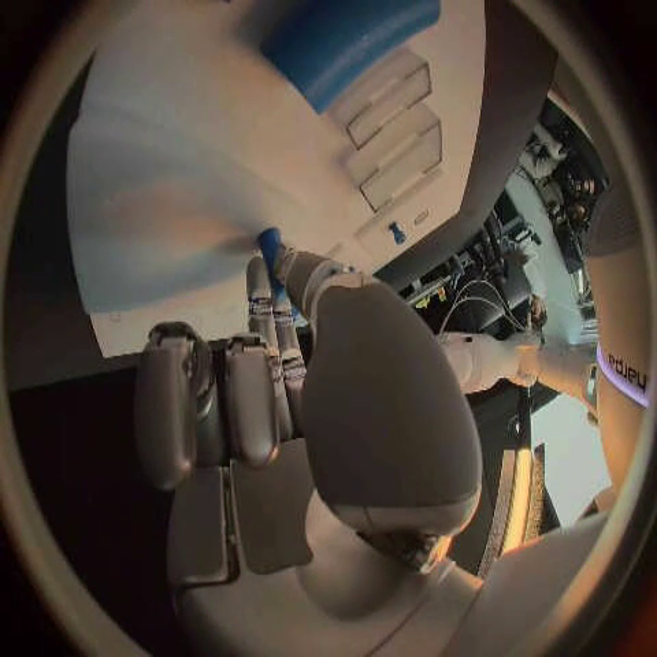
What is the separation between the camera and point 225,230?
11.0 cm

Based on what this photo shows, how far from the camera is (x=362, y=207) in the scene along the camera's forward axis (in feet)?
0.515

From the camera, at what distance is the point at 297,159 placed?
93 millimetres

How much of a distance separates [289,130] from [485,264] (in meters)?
0.772

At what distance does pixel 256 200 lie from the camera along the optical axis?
0.342 ft

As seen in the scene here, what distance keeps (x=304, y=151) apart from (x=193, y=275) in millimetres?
114

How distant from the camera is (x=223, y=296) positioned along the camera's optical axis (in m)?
0.175

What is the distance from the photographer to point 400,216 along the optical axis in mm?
189

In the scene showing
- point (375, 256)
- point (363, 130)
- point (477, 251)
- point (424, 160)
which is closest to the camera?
point (363, 130)

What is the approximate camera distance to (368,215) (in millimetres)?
171

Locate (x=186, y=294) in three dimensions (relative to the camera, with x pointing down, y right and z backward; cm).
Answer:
(-2.3, -12.5, -13.9)

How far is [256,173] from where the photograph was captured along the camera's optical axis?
0.289 feet

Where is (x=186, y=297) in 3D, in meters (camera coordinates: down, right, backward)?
(-0.022, -0.128, -0.141)

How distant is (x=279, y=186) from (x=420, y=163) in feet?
0.350

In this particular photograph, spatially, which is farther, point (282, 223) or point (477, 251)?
point (477, 251)

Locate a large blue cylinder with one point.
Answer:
(349,41)

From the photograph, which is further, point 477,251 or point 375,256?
point 477,251

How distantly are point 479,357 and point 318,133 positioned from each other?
42.3 cm
